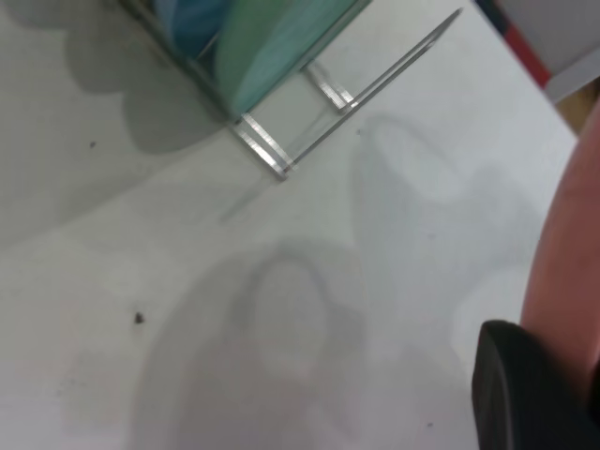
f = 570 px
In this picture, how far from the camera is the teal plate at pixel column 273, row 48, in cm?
24.6 centimetres
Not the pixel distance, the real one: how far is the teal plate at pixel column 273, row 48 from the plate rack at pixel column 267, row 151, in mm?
86 millimetres
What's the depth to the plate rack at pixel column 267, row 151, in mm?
325 millimetres
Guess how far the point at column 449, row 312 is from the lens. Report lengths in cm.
38.3 centimetres
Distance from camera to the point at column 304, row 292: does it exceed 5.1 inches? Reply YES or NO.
YES
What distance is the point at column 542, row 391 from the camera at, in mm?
97 millimetres
